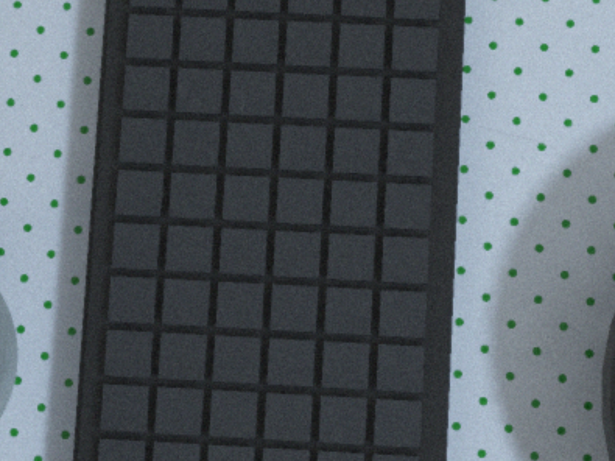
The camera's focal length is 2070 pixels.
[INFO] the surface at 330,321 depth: 72.5 centimetres
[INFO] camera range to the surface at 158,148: 73.6 centimetres
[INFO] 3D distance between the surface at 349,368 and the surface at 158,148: 10.3 centimetres
